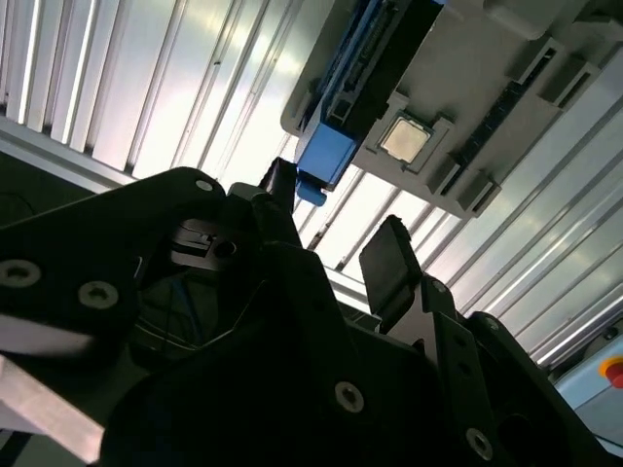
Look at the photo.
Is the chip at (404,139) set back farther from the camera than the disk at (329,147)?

Yes

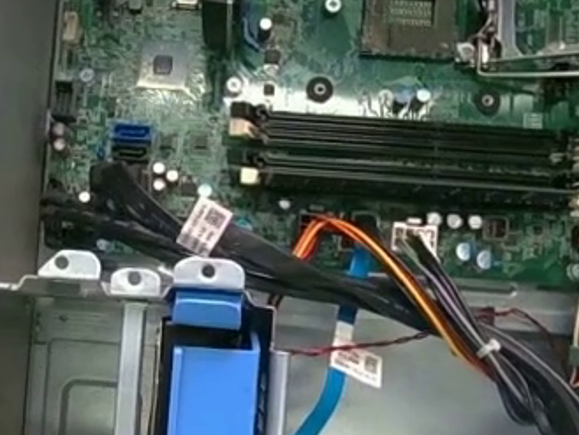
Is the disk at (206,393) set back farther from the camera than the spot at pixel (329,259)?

No

